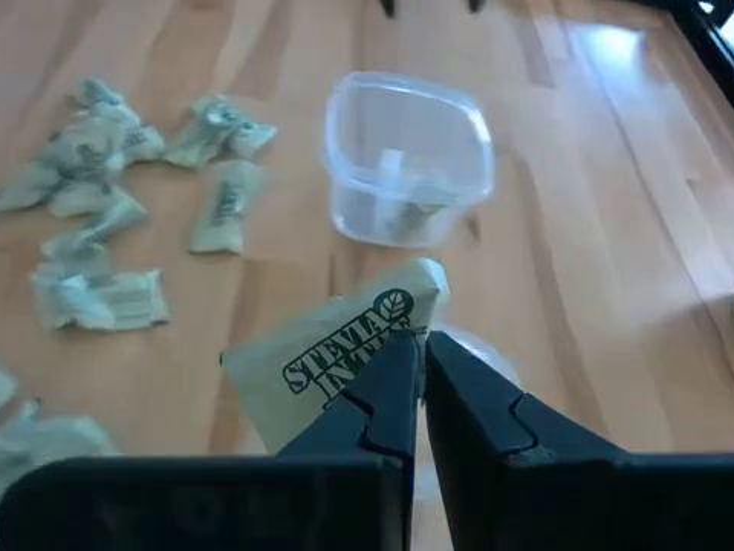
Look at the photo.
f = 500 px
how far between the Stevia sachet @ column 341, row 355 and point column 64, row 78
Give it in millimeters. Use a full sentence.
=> The distance from the Stevia sachet @ column 341, row 355 to point column 64, row 78 is 296 mm.
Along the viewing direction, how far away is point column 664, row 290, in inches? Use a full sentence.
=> From the viewpoint of this photo, point column 664, row 290 is 11.7 in away.
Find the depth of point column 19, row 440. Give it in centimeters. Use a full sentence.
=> The camera sees point column 19, row 440 at a depth of 17.7 cm.
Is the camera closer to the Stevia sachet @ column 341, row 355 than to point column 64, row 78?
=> Yes
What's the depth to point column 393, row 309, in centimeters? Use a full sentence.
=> The range from the camera to point column 393, row 309 is 10.7 cm.
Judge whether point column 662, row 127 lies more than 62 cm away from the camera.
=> No
